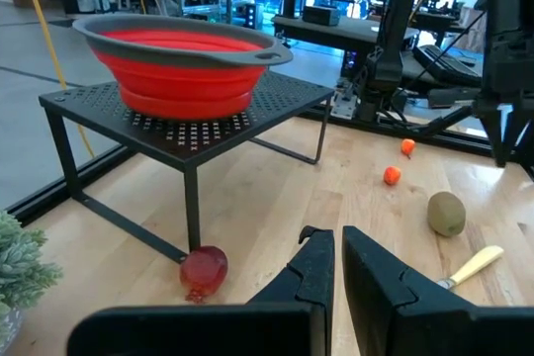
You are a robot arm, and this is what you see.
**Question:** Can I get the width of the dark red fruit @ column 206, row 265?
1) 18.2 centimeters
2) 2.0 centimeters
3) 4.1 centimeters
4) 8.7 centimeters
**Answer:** 3

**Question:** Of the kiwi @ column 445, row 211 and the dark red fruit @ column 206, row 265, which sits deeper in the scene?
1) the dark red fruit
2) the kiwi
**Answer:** 2

